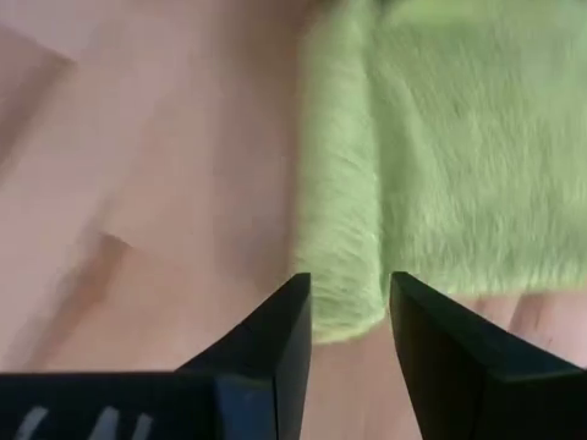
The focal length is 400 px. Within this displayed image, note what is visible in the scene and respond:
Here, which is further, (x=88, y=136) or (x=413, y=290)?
(x=88, y=136)

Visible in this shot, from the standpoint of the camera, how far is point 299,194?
0.168 m

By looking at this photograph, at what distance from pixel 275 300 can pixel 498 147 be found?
14.3cm

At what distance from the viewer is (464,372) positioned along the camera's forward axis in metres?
0.062

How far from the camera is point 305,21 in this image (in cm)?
17.8

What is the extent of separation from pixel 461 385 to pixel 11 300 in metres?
0.163

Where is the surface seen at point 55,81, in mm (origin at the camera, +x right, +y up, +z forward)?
(-97, 57, 166)

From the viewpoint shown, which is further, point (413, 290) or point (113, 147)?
point (113, 147)

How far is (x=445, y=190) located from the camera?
6.84 inches

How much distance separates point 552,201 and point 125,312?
0.192 metres

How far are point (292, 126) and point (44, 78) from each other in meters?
0.102

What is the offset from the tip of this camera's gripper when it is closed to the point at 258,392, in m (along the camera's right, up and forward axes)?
(-0.021, -0.003, -0.059)

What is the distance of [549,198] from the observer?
0.177 metres

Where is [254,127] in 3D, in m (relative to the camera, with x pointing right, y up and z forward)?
(-0.016, 0.039, 0.171)

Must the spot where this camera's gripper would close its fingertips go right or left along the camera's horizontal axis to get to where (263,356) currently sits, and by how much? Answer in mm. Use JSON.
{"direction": "left", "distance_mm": 22}

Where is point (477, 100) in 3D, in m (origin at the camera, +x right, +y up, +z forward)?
(0.085, 0.055, 0.177)

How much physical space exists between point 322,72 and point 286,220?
0.067 m

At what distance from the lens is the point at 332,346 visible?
163 mm

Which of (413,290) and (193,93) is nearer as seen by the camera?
(413,290)

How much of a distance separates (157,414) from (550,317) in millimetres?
190

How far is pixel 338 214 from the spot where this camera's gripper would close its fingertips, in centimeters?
5.6

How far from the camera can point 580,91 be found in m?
0.182

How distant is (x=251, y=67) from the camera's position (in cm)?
17.4

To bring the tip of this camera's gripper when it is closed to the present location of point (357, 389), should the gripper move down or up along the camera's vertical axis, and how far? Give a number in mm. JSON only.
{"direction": "down", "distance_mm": 51}

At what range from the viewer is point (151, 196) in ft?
0.539
